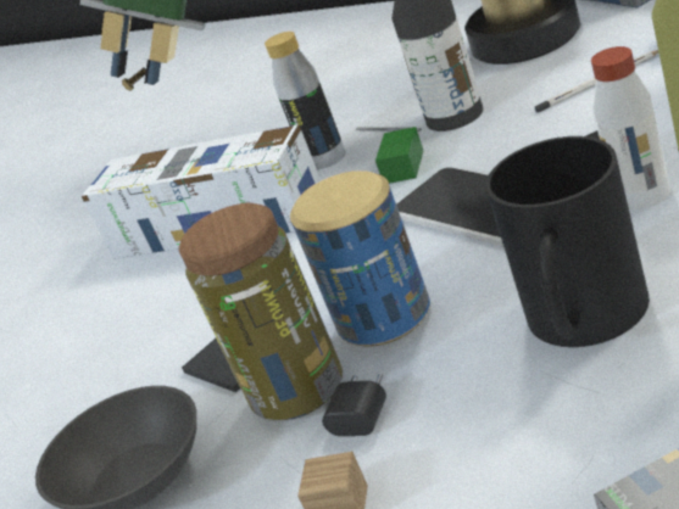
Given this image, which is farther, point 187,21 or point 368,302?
point 187,21

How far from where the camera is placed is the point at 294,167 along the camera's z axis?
99.3cm

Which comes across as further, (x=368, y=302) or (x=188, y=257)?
(x=368, y=302)

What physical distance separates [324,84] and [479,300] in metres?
0.51

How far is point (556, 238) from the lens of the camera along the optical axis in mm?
689

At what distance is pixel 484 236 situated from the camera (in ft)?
2.88

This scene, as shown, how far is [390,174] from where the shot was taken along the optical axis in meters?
1.01

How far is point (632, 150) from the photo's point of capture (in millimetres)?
823

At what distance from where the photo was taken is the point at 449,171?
3.226 ft

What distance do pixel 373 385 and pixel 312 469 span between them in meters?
0.09

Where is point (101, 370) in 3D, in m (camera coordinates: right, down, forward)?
(-0.192, 0.094, 0.914)

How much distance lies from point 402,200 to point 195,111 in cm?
44.3

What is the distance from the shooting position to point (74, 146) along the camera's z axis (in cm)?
136.3

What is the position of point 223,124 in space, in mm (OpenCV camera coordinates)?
(-130, -146, 1266)

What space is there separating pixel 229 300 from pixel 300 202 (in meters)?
0.11

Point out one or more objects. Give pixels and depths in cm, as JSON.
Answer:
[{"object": "bottle", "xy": [629, 127], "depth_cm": 81.3}, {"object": "can", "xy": [361, 257], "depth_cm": 77.2}, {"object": "cube", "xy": [333, 491], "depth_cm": 65.9}]

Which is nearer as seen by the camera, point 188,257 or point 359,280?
point 188,257

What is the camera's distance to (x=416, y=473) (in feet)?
2.27
